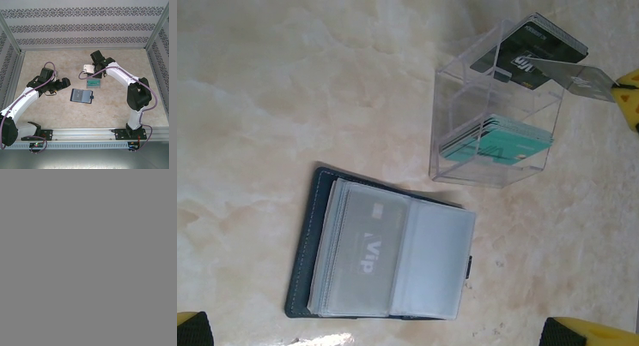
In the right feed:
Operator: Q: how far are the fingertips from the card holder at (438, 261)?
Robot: roughly 19.7 centimeters
